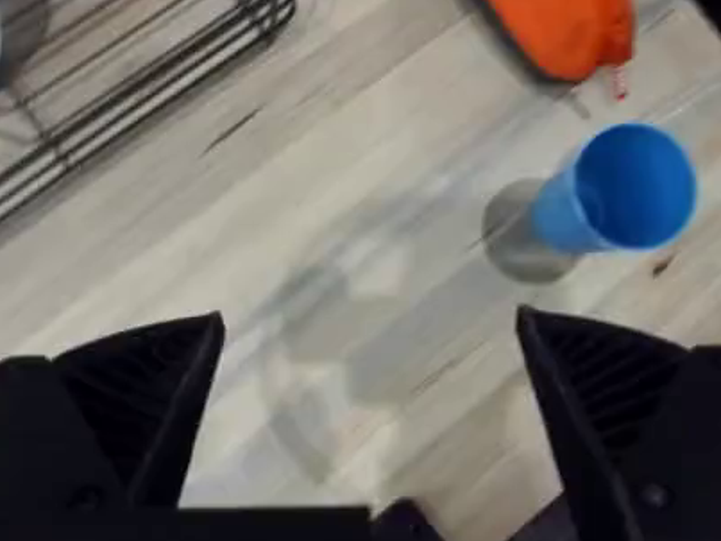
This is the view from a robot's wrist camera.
What's the depth to the small blue plastic cup at (607, 194)? Reply in plain English.
The small blue plastic cup at (607, 194) has a depth from the camera of 46 cm.
What's the distance between the pale wooden table at (315, 221) and the small blue plastic cup at (607, 194)? Reply in plain English.
distance from the pale wooden table at (315, 221) to the small blue plastic cup at (607, 194) is roughly 21 cm
distance from the spot at (297, 479) to the spot at (27, 269)? Reply in plain English.
The vector from the spot at (297, 479) to the spot at (27, 269) has a length of 24 cm.
So how far away from us is the pale wooden table at (315, 221) in this picture? Reply in plain English.
The pale wooden table at (315, 221) sits 47 cm from the camera.
Report the depth value at the spot at (362, 194). Reply in plain English.
The spot at (362, 194) is at a depth of 47 cm.
